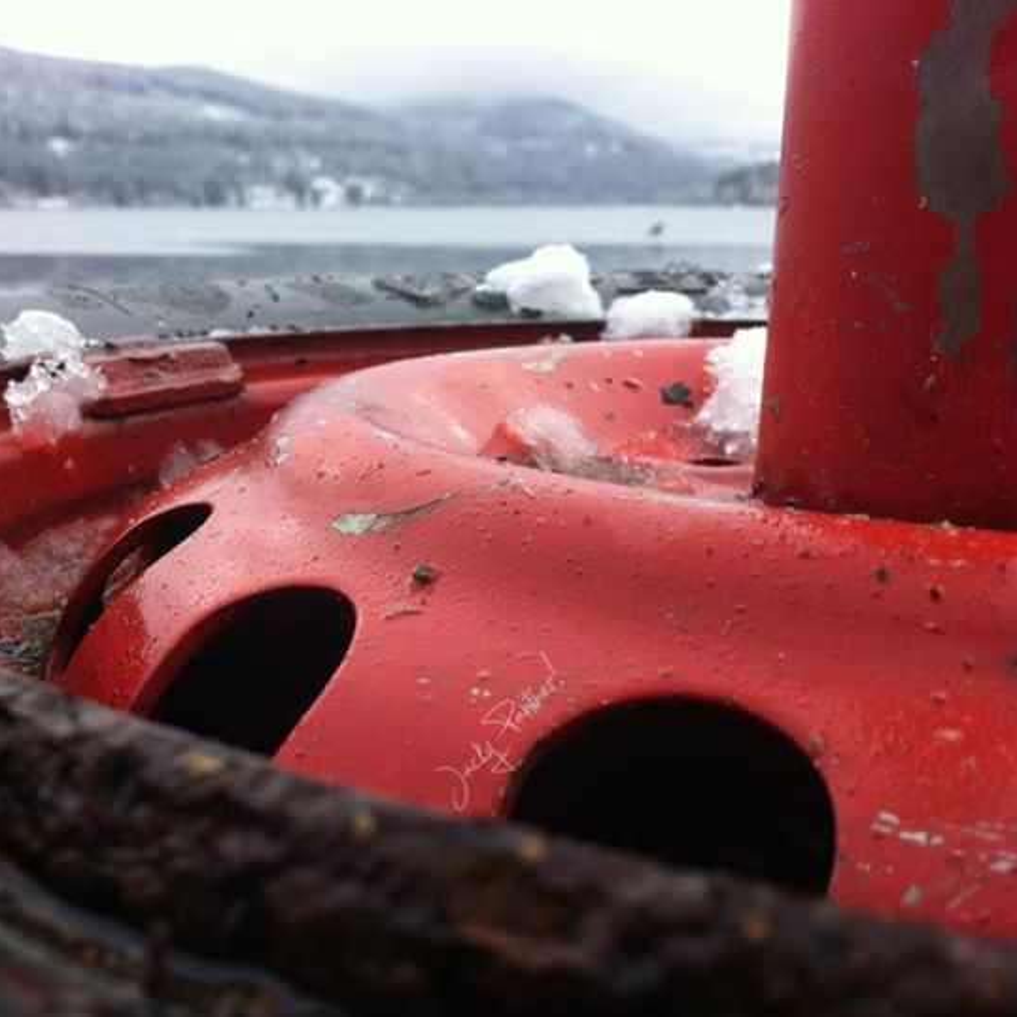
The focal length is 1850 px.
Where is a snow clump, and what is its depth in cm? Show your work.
Location: (48, 375)
Endpoints: (40, 310), (55, 443)
Span in pixels = √((55 − 40)² + (443 − 310)²) = 134 px
True span ≈ 4.2 cm
Depth = focal length × true span / span in pixels = 1850 × 4.2 / 134 = 58.0 cm
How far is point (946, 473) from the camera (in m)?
0.39
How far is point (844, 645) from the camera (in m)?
0.36
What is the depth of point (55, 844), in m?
0.27
